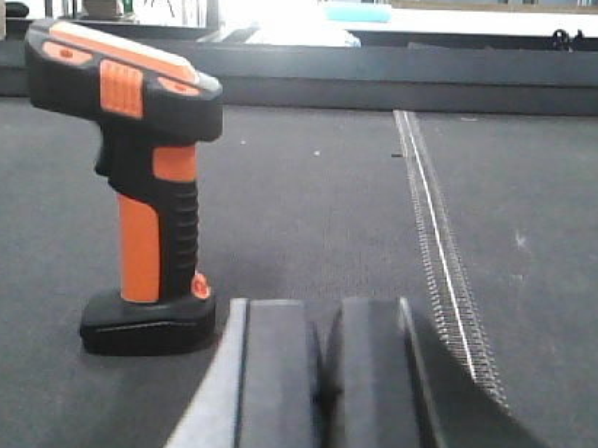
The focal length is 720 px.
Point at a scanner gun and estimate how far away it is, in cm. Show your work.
Position in the image: (140, 198)
Edges: (122, 38), (136, 352)
Size in pixels = √((136 − 122)² + (352 − 38)²) = 314 px
True size ≈ 17.6 cm
Depth = focal length × true size ÷ size in pixels = 720 × 17.6 ÷ 314 = 40.4 cm
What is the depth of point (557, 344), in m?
0.438
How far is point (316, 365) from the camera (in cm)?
9.6
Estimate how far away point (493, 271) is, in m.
0.528
